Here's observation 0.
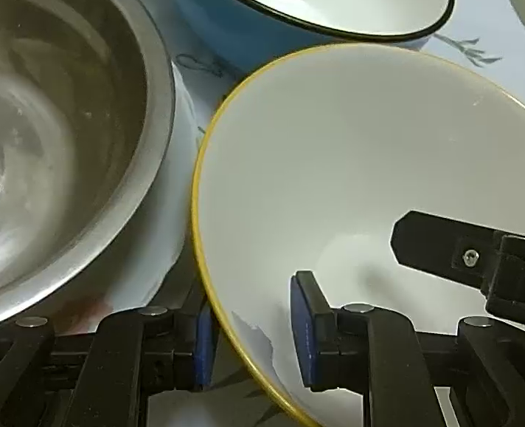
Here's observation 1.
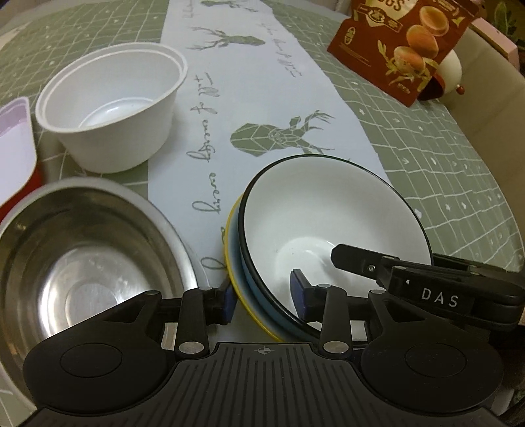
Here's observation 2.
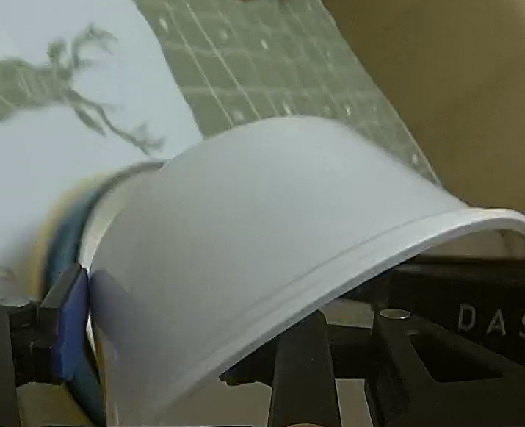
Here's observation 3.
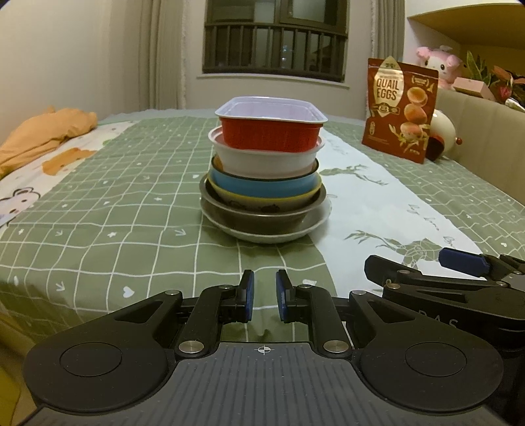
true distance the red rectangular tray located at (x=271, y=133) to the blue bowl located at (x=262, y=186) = 63 mm
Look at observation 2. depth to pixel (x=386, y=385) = 85 mm
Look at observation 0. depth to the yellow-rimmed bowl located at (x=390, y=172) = 206 mm
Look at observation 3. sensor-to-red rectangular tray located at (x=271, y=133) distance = 236 mm
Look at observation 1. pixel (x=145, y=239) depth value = 149 mm
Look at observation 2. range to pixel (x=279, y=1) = 788 mm
